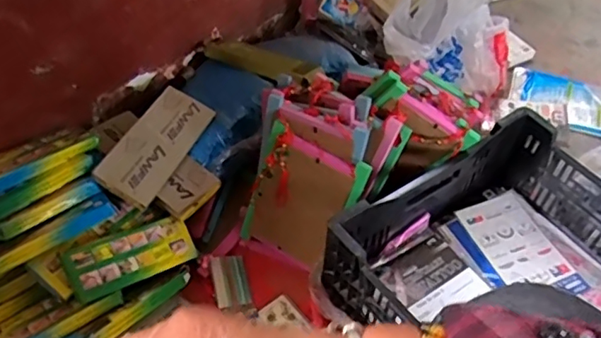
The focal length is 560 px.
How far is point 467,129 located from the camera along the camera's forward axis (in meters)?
0.84

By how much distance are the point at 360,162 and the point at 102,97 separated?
0.42m

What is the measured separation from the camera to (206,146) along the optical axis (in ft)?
2.99

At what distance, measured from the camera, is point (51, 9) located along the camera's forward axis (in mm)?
734

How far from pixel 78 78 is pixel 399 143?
484 millimetres

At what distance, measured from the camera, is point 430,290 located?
83.3cm

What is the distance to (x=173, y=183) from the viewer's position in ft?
2.78

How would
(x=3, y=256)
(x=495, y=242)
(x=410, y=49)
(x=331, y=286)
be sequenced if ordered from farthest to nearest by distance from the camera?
1. (x=410, y=49)
2. (x=495, y=242)
3. (x=331, y=286)
4. (x=3, y=256)

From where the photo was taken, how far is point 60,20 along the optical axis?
753mm

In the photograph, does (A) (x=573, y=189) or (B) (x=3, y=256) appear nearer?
(B) (x=3, y=256)

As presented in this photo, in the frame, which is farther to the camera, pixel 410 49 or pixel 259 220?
pixel 410 49

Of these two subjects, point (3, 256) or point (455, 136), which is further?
point (455, 136)

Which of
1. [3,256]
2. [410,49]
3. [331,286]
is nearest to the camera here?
[3,256]

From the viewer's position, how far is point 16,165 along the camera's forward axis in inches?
28.81

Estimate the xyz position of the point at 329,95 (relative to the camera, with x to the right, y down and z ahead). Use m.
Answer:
(0.044, -0.111, 0.849)

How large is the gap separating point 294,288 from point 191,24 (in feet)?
1.62

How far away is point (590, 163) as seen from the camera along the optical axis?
94.0 centimetres

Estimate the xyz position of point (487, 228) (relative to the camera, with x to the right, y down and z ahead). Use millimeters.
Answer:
(305, 96, 915)

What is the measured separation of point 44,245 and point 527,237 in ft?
2.37

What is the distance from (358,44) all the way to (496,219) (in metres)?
0.45

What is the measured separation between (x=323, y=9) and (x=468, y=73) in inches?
12.91

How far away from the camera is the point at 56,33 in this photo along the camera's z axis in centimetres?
75.8

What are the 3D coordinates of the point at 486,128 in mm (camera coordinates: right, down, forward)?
(385, -84, 1165)
